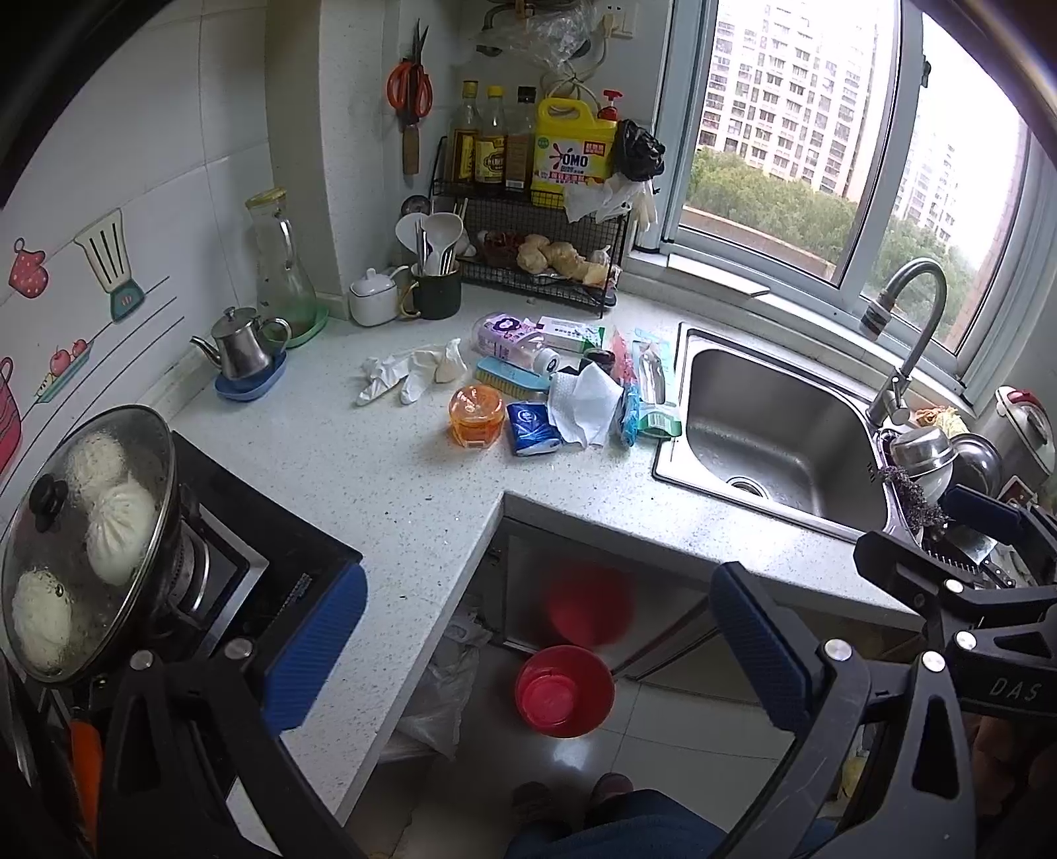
Grasp planning: width of the blue tissue pack (centimeters)? Answer in a sentence.
Answer: The real width of the blue tissue pack is roughly 5.4 cm.
Grasp planning: width of the white tissue (centimeters)? Answer in a sentence.
Answer: The real width of the white tissue is roughly 8.7 cm.
Grasp planning: width of the orange jar (centimeters)? Answer in a sentence.
Answer: The real width of the orange jar is roughly 6.4 cm.
Who's closer to the camera, the white counter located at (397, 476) or the red bin? Answer in a sentence.
Answer: Looking at the white counter and the red bin, the camera sits closer to the white counter.
Identify the one closer to the camera: the purple bottle or the orange jar. Answer in a sentence.
Answer: In the depth comparison of the purple bottle and the orange jar, the closer one is the orange jar.
